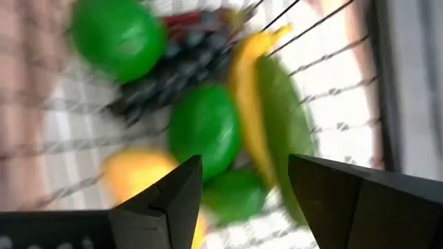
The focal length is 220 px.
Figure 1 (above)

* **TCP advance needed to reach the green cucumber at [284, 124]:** 2.7 in.
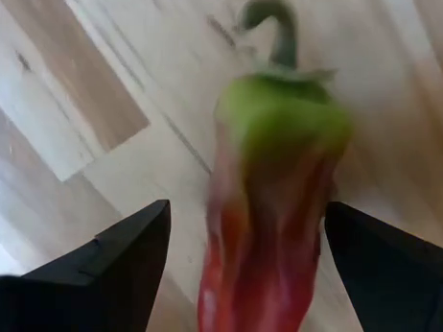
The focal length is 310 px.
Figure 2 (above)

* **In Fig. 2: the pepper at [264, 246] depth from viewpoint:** 3.8 in.
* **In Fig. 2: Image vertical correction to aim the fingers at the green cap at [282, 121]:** Up.
